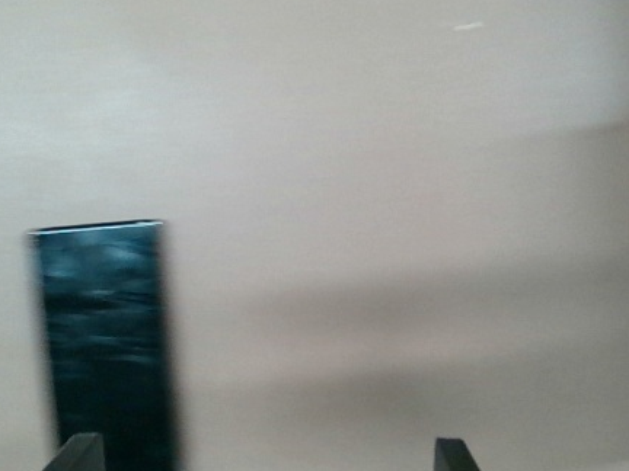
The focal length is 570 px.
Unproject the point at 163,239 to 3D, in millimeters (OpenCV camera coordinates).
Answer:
(-88, 2, 327)

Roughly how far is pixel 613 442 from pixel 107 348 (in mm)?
323

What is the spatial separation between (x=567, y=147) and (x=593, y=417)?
17.2 centimetres

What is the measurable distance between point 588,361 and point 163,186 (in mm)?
283

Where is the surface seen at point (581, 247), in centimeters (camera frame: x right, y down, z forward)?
(16.6, 0.8, 34.9)

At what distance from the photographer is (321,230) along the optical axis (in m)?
0.335

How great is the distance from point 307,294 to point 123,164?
0.131 metres

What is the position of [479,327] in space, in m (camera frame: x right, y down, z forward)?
(0.102, 0.057, 0.346)

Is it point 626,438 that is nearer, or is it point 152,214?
point 152,214

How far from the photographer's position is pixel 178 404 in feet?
1.092

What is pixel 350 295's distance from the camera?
33.8 centimetres

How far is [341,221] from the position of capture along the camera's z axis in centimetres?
33.5

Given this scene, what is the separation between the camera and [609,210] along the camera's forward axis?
34.9 centimetres

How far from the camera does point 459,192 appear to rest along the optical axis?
340 mm

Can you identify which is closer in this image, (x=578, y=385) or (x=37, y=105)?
(x=37, y=105)

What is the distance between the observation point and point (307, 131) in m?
0.331

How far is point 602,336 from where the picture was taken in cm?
35.3

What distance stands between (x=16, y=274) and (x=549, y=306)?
1.049 feet

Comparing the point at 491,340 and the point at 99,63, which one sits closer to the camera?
the point at 99,63

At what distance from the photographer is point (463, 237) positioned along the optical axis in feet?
1.123

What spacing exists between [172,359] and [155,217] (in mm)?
85
